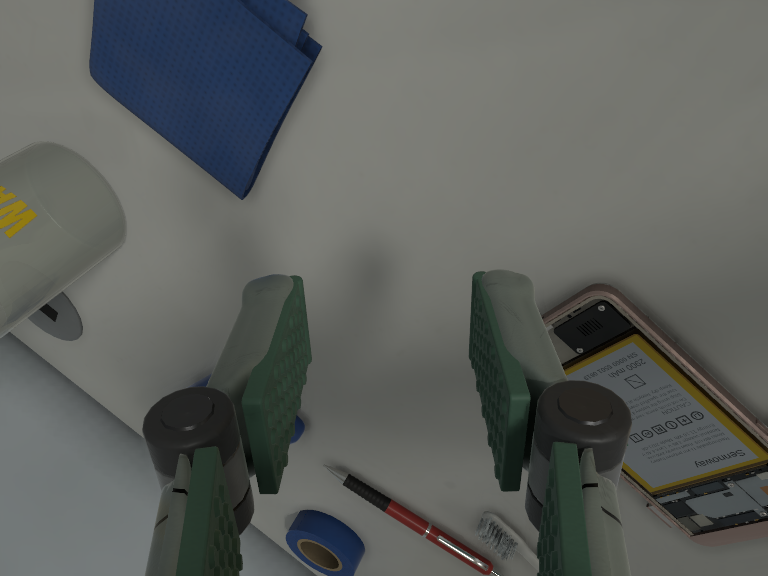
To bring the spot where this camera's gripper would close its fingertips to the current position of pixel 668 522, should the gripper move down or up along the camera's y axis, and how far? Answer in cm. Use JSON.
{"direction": "down", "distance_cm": 10.4}

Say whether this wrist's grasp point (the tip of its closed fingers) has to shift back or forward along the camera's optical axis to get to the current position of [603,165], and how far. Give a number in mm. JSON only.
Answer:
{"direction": "forward", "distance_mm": 81}

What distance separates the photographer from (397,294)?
29.9 cm

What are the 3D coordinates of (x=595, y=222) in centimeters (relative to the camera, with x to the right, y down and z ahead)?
(8.0, -2.5, 23.1)

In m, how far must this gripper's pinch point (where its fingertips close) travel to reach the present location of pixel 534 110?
0.122

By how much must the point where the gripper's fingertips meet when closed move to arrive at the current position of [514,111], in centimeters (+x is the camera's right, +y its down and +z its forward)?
(4.6, -7.7, 8.3)

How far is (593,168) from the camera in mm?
219

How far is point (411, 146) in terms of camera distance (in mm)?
245

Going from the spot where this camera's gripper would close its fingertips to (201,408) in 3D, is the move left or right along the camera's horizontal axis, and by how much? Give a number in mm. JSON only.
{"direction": "left", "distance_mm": 31}

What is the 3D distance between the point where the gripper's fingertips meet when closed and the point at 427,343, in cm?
17.7

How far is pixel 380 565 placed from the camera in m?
0.493

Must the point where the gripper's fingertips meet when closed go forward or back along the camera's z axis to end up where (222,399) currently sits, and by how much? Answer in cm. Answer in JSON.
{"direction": "back", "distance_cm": 3.2}

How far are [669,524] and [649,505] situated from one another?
0.015 meters

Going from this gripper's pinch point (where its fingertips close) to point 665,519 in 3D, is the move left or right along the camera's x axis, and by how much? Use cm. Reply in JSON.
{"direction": "right", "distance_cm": 14.1}

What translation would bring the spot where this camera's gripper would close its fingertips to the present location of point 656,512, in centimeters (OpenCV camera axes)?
(13.6, 9.9, 17.1)

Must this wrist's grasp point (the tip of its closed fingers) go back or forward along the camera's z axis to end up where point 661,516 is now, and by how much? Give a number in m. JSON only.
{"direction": "forward", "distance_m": 0.172}

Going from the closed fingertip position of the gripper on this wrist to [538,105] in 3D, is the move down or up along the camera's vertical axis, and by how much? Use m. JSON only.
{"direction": "up", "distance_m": 0.078}

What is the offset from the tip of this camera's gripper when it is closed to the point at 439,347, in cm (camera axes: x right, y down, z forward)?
(2.7, 1.6, 17.3)
